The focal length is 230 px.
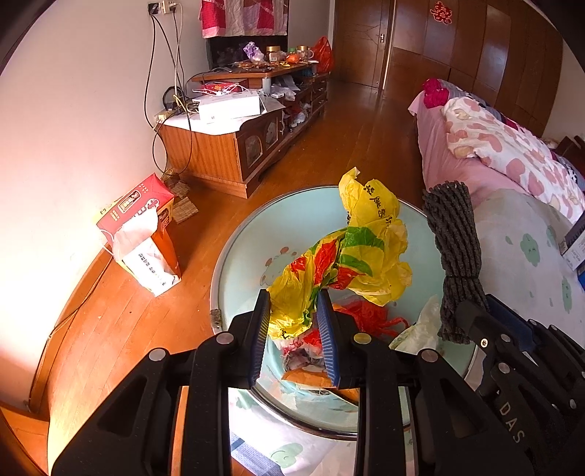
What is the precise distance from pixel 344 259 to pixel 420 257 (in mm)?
150

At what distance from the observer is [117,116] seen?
24.78 inches

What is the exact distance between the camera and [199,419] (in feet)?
0.133

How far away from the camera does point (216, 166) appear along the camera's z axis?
0.964m

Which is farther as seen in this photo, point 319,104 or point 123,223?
point 319,104

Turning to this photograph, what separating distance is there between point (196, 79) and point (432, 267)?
1328mm

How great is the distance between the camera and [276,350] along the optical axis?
0.276m

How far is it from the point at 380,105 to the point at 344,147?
58.40 inches

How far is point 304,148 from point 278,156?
0.789 ft

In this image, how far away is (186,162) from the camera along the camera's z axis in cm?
100.4

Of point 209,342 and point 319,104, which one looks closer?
point 209,342

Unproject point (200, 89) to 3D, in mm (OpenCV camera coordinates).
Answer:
(-493, -801, 930)

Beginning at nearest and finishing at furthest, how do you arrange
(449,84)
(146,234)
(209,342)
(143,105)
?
(209,342)
(146,234)
(143,105)
(449,84)

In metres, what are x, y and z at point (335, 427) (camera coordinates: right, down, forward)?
(0.024, 0.105, 0.093)

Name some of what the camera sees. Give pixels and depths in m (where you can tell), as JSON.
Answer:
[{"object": "white bag", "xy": [143, 234], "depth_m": 0.639}, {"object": "crumpled yellow plastic bag", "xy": [351, 253], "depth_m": 0.115}, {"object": "cluttered wooden cabinet", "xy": [234, 139], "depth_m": 0.809}, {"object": "round pale-blue glass table", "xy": [256, 242]}]

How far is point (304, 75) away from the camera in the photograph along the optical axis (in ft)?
4.325

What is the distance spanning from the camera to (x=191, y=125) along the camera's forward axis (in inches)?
31.64

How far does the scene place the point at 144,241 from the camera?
23.47 inches
